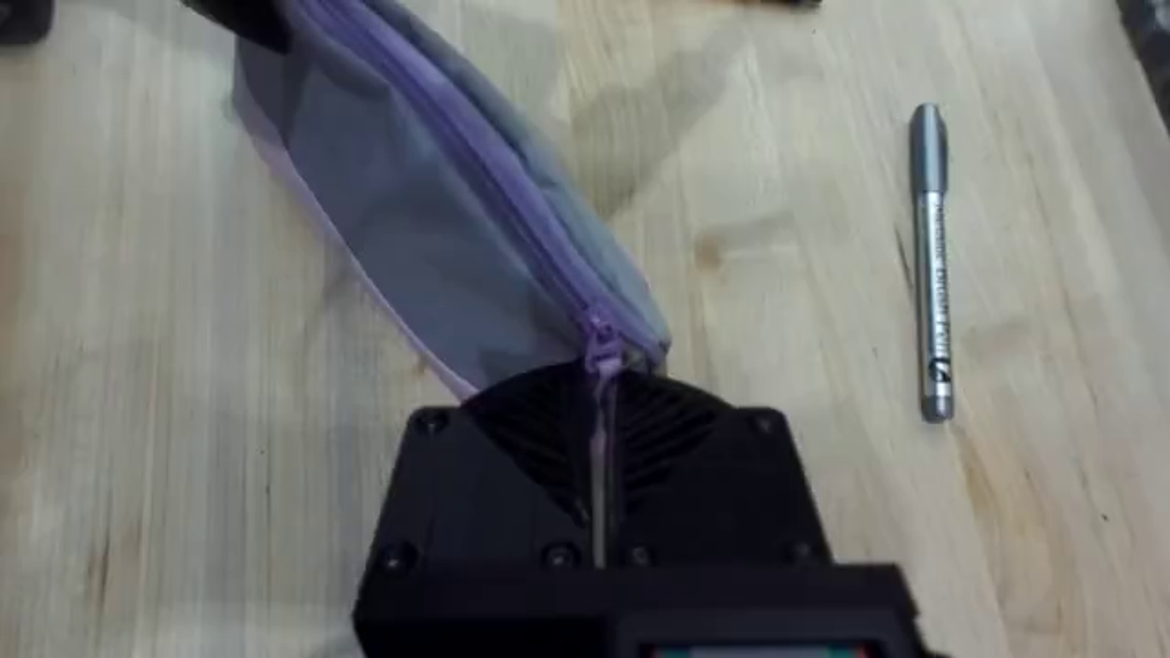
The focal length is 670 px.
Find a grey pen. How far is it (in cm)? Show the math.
Pixel: (927, 128)
Endpoints: (928, 104), (935, 421)
Span in pixels = √((935 − 928)² + (421 − 104)²) = 317 px
Actual span ≈ 14.3 cm
Depth = focal length × actual span ÷ span in pixels = 670 × 14.3 ÷ 317 = 30.2 cm
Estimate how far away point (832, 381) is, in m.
0.277
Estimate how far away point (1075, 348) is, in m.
0.282
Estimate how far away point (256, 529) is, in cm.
25.9
